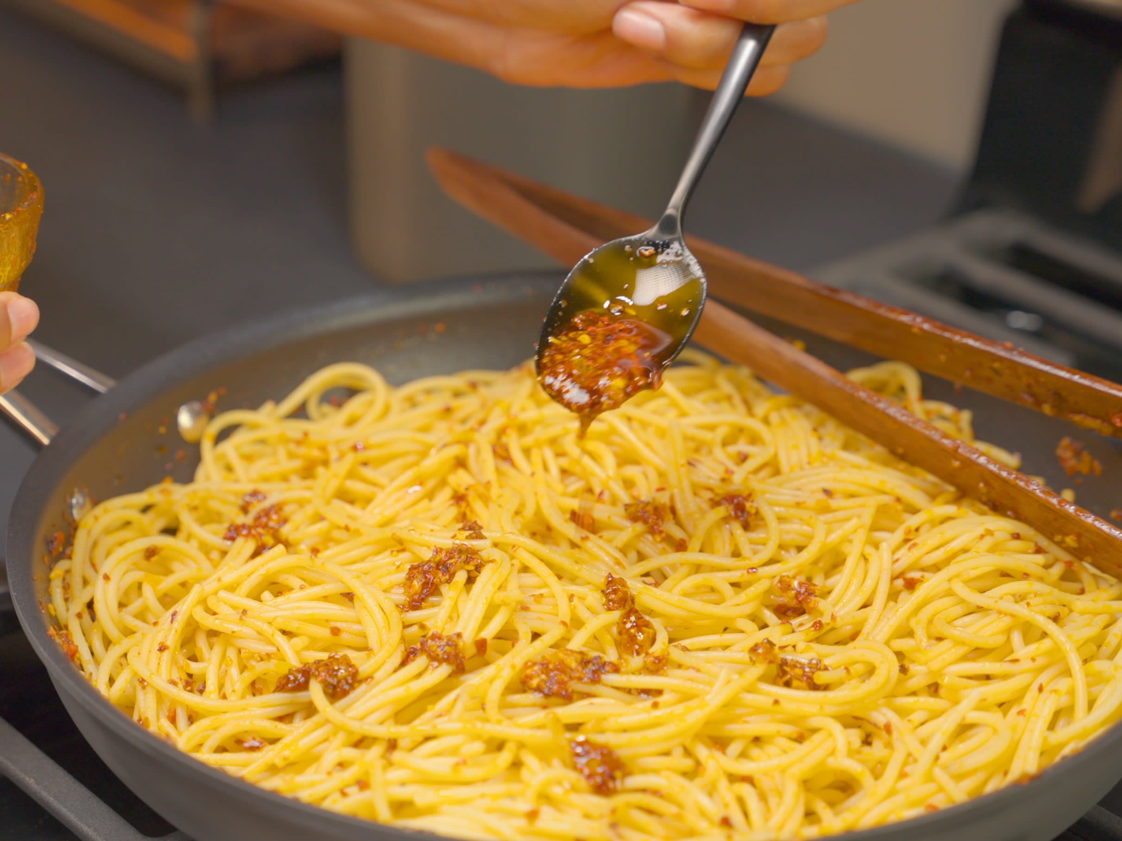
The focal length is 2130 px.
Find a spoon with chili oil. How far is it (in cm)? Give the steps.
Location: (638, 281)
Edges: (571, 409), (770, 25)
Apparent size = sqrt((770 - 571)**2 + (409 - 25)**2) = 433 px
Physical size ~ 11.8 cm
Depth = focal length * physical size / apparent size = 2130 * 11.8 / 433 = 58.0 cm
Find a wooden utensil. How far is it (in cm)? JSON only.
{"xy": [914, 334], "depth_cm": 59.6}
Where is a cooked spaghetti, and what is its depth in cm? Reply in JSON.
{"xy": [599, 615], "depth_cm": 54.7}
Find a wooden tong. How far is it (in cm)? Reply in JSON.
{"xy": [898, 341], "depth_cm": 60.3}
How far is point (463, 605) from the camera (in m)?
0.55
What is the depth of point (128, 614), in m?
0.56
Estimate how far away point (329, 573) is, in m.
0.56
